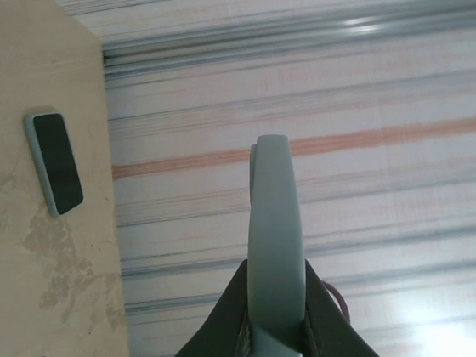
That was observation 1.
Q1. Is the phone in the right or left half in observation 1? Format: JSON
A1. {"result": "left"}

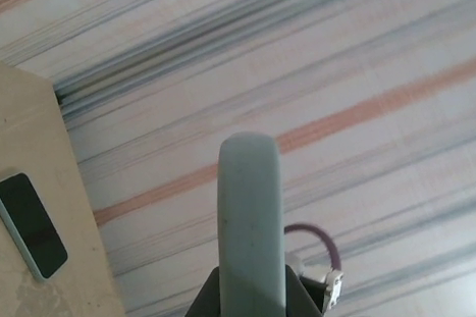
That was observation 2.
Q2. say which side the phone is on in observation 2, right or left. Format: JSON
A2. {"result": "left"}

